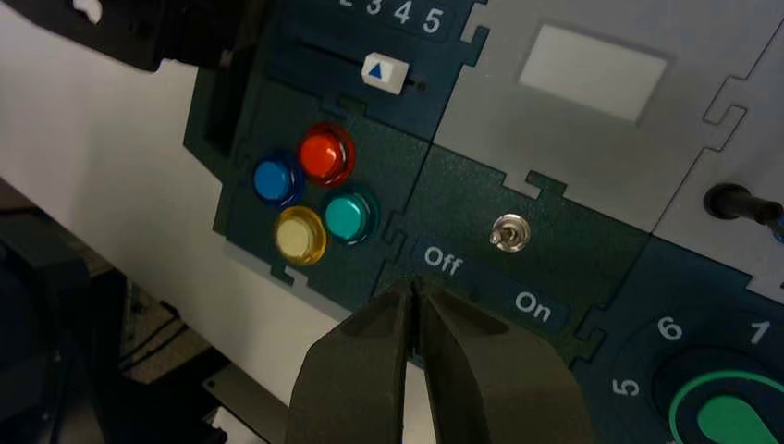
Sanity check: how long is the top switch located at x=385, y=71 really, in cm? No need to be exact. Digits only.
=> 2
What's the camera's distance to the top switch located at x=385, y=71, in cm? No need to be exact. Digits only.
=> 17
